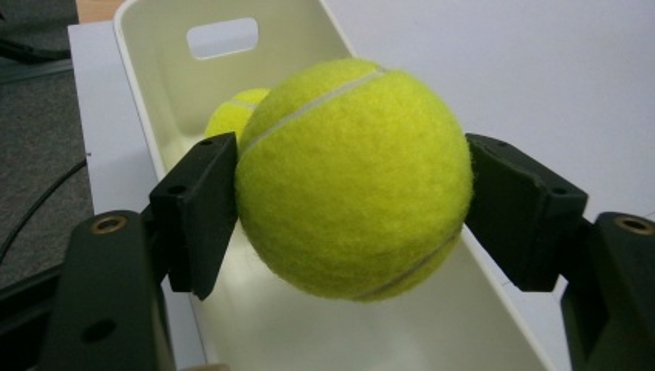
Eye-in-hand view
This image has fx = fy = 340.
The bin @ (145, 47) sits 17.1 cm from the camera.
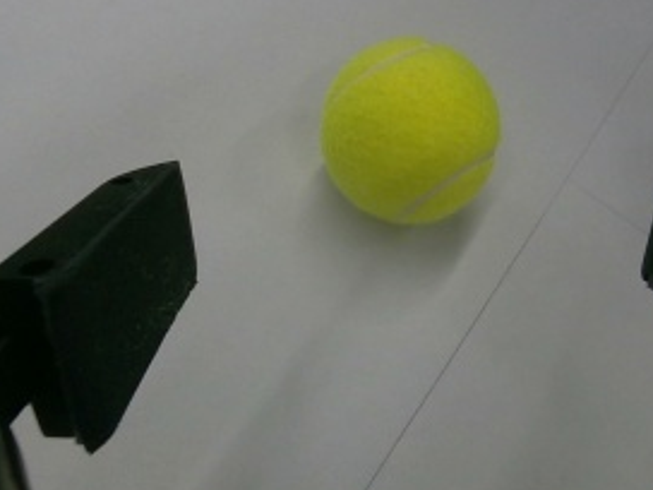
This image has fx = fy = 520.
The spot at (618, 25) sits 29.1 cm from the camera.
